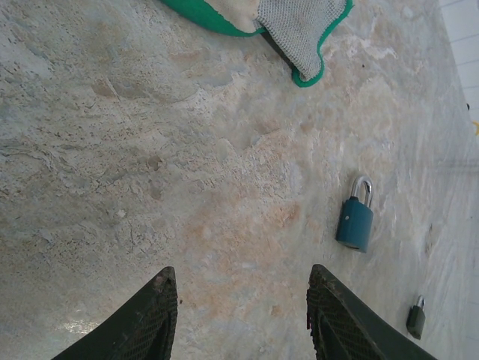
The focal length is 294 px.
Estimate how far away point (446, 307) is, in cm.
49.5
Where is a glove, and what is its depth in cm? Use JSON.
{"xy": [298, 24], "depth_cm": 16.4}
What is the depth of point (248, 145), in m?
0.17
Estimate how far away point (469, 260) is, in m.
0.63
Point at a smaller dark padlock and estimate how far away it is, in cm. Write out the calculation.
Position in the image: (416, 318)
Edge pixels: (412, 336), (421, 296)
Apparent size = sqrt((421 - 412)**2 + (336 - 296)**2) = 41 px
True size ~ 5.4 cm
Depth = focal length * true size / apparent size = 294 * 5.4 / 41 = 38.7 cm
